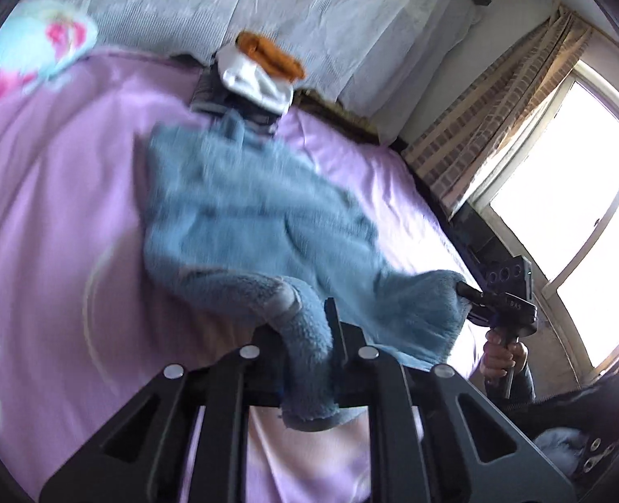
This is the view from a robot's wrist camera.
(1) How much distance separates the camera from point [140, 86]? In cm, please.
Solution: 28.8 cm
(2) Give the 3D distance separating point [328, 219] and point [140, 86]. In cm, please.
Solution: 40.6 cm
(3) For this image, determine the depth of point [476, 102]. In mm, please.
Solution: 725 mm
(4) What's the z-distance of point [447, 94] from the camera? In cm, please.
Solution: 83.7 cm
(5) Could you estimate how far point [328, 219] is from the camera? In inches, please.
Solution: 13.4 in
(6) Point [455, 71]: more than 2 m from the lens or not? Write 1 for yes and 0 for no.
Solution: 0
